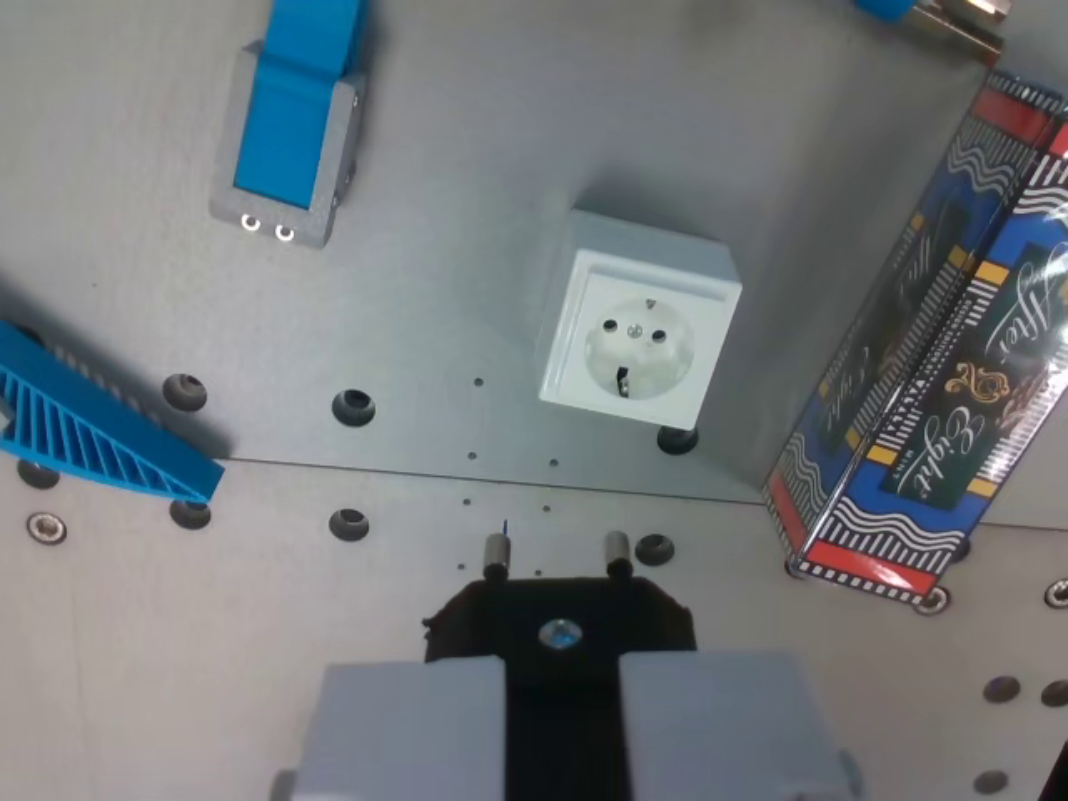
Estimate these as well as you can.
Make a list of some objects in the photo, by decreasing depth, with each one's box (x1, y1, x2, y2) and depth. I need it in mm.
- blue plastic part: [0, 322, 224, 504], 392 mm
- white power socket: [539, 212, 741, 429], 376 mm
- blue and gray clamp: [209, 0, 367, 247], 339 mm
- blue plastic part: [235, 0, 367, 209], 329 mm

